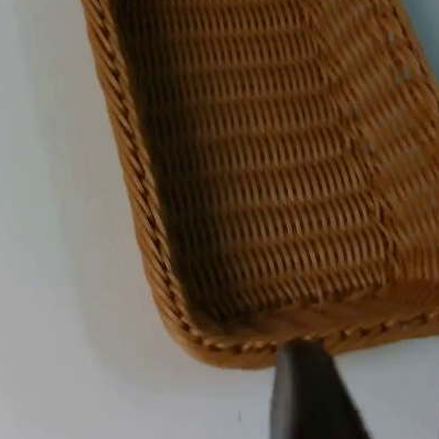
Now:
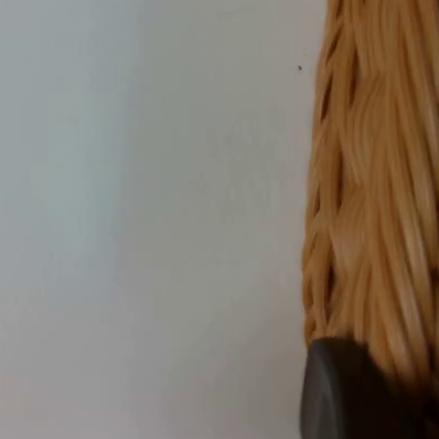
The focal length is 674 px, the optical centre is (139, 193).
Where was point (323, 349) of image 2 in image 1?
on the gripper
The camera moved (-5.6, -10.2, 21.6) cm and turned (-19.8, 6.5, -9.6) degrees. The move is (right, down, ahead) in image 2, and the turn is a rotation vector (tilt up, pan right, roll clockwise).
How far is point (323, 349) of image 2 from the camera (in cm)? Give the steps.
In image 1: it moves with the camera, so can't triangulate
Depth ≈ 11.2 cm
